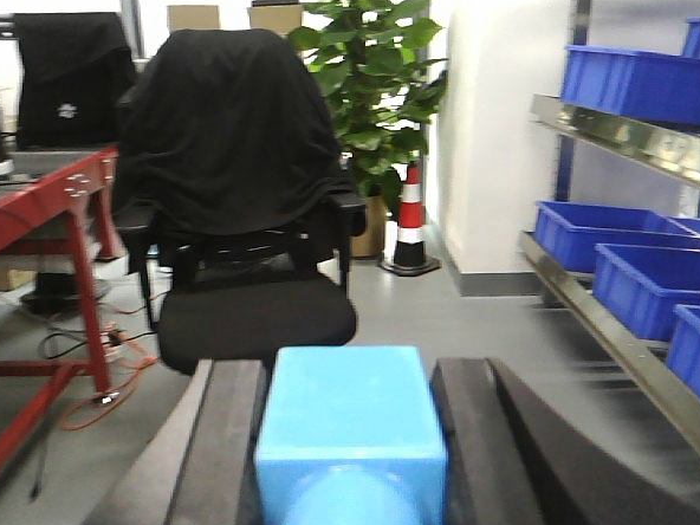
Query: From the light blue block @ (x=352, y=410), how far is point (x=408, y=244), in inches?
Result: 103.3 in
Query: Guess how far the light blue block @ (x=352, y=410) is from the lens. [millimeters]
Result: 94 mm
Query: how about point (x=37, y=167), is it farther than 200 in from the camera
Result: no
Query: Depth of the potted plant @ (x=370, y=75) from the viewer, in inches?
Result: 98.5 in
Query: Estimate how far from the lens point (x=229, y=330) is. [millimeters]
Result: 1443 mm
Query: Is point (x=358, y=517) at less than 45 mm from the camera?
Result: no
